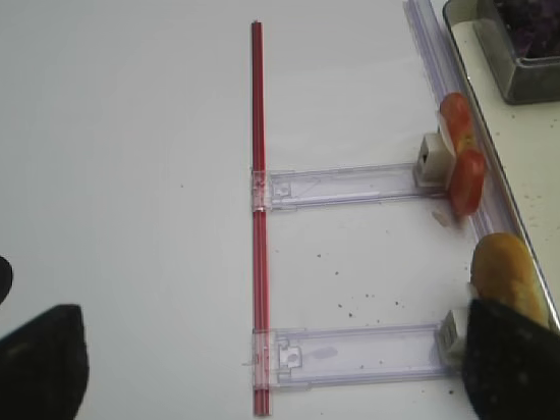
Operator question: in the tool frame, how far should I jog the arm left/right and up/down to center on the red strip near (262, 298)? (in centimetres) The alignment correction needed for the red strip near (262, 298) in the end effector's frame is 0.7 centimetres to the left and 11.2 centimetres down.
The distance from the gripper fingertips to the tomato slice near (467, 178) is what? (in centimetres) Roughly 25.8 centimetres.
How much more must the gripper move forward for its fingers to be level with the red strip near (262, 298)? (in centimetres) It's 21.0 centimetres.
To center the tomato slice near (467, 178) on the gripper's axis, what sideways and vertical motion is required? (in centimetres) It's 13.2 centimetres to the right and 2.6 centimetres down in the gripper's frame.
